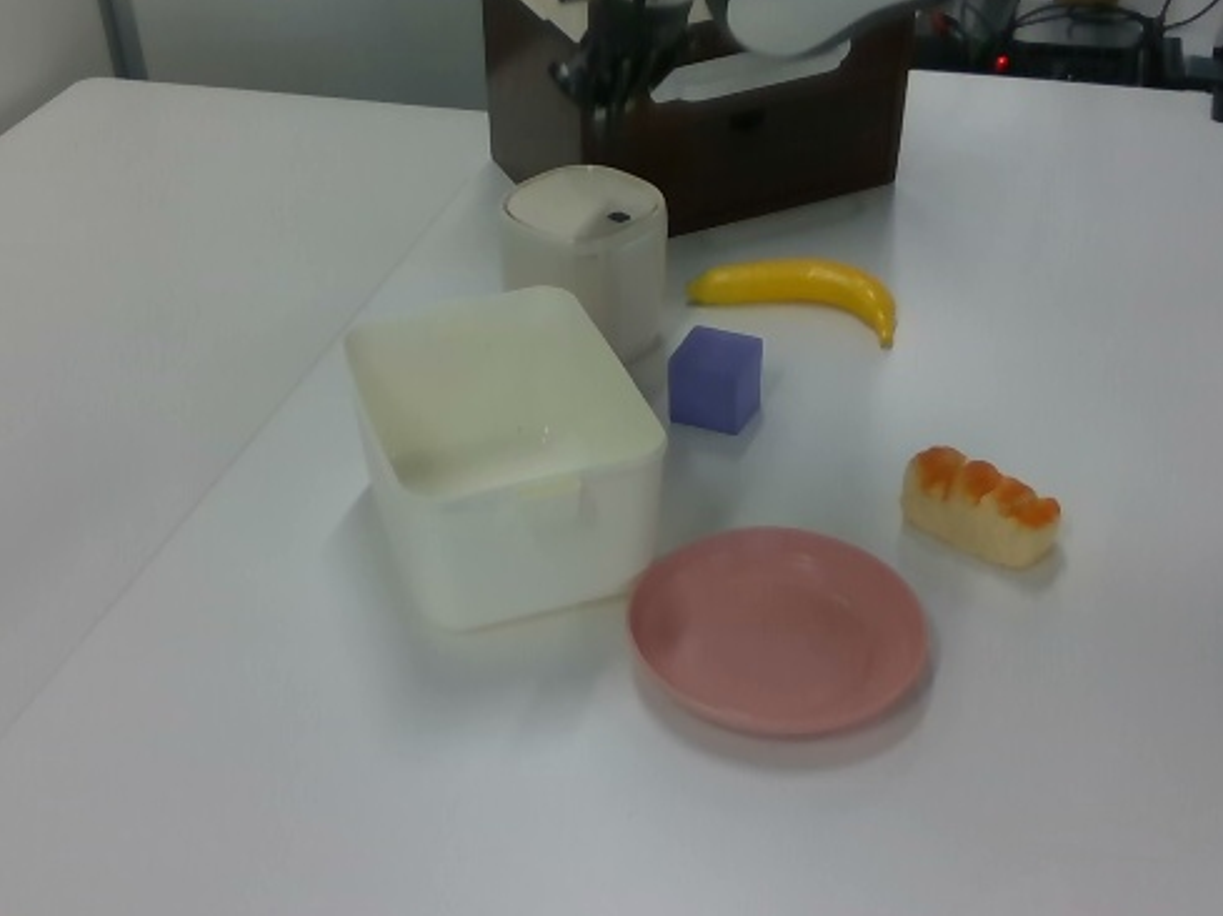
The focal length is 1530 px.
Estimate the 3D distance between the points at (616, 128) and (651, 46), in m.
0.131
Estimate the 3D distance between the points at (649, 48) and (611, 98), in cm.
8.3
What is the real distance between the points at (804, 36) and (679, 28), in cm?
18.8
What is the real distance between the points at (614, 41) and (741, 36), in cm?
18.1
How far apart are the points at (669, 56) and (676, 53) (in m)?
0.007
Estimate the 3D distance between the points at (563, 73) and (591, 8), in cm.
5.4
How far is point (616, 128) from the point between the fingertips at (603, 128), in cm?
1.6
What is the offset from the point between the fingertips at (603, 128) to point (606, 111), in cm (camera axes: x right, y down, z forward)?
-0.1, -0.6, -3.6
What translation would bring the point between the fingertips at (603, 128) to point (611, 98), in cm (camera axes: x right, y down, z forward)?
0.1, -1.1, -5.8
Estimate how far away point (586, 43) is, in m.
1.149
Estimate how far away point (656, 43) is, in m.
1.117
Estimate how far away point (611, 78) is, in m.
1.176
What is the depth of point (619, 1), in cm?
108.9
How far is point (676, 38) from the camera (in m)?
1.125
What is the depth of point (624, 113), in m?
1.229
